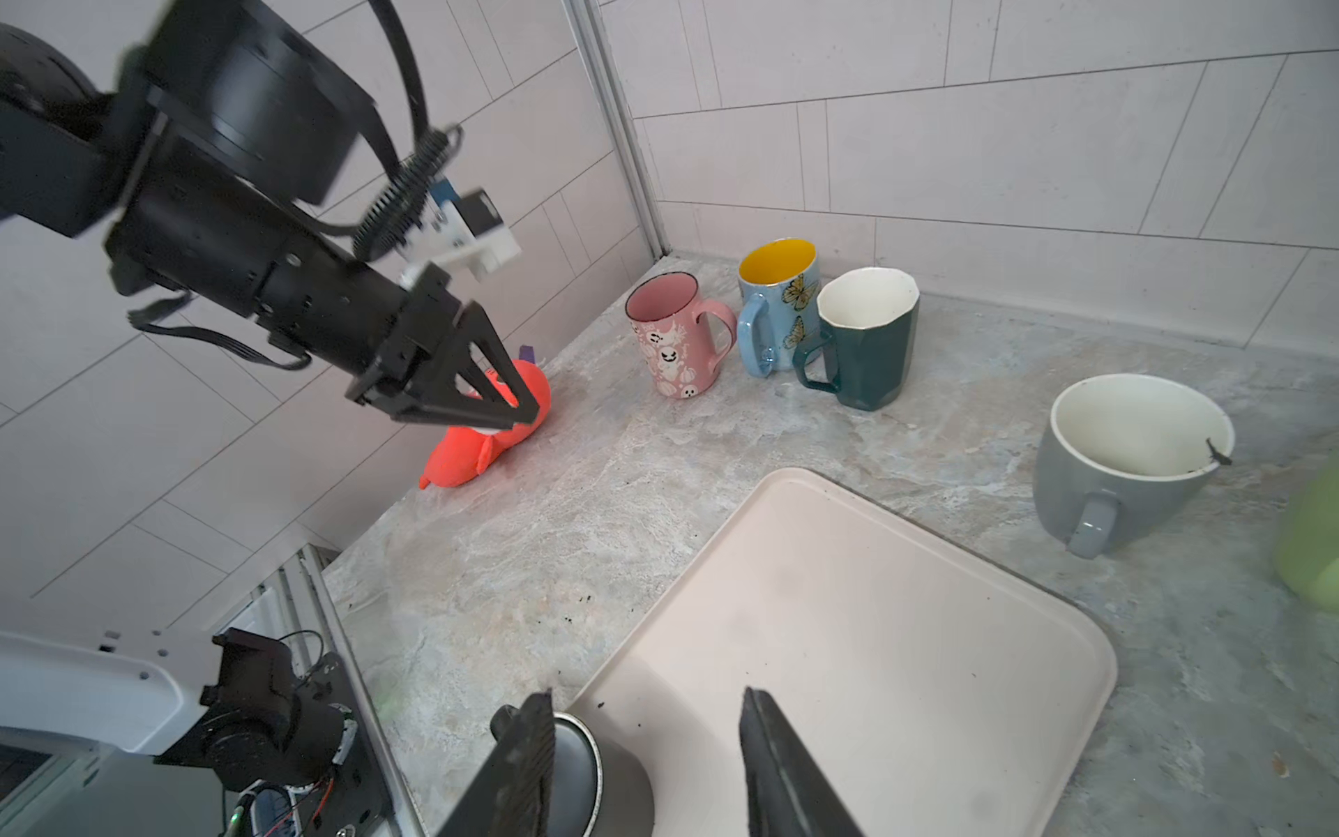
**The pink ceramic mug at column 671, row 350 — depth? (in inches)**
21.1

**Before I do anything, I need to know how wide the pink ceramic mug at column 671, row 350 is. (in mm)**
112

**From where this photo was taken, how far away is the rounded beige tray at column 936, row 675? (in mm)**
327

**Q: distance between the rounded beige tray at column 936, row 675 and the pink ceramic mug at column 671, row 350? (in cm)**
37.2

